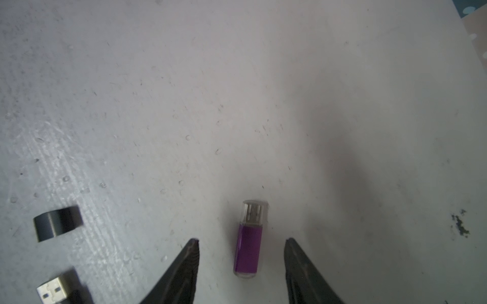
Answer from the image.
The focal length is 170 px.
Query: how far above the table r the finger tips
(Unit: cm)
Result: 3.7 cm
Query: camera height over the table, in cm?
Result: 13.4 cm
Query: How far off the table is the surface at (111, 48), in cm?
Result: 0.0 cm
